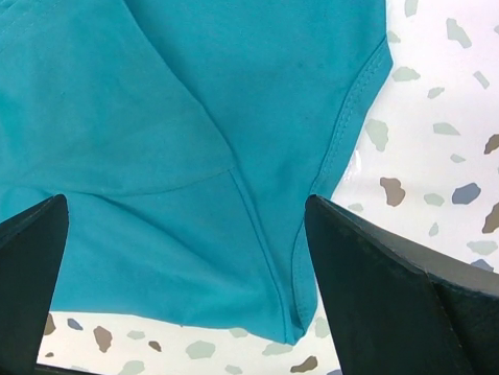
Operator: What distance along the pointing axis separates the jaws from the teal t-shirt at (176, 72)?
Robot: That'd be 0.095 metres.
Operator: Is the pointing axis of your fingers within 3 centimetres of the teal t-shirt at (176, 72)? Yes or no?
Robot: yes
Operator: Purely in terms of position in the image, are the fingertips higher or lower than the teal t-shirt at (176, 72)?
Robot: In the image, the fingertips appear lower than the teal t-shirt at (176, 72).
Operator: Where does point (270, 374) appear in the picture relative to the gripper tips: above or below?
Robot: In the picture, point (270, 374) is below the gripper tips.
